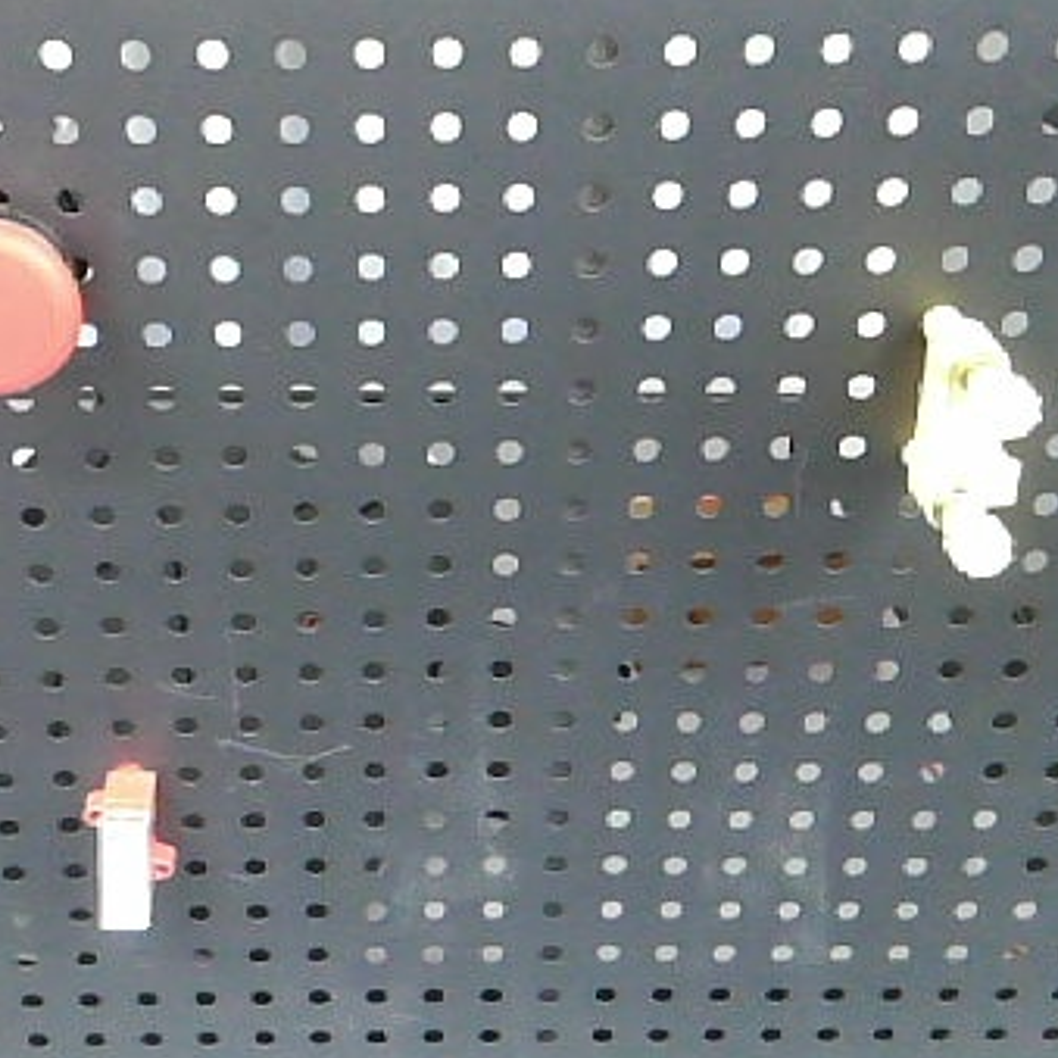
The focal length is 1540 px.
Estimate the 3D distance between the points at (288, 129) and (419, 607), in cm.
12.4
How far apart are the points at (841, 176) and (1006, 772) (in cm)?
17.3
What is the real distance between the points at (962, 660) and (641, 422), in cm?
10.9
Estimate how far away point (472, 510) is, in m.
0.361
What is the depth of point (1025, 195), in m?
0.329
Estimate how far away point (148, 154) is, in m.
0.320
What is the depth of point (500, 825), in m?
0.404
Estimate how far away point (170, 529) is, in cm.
36.1
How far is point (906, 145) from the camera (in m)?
0.323
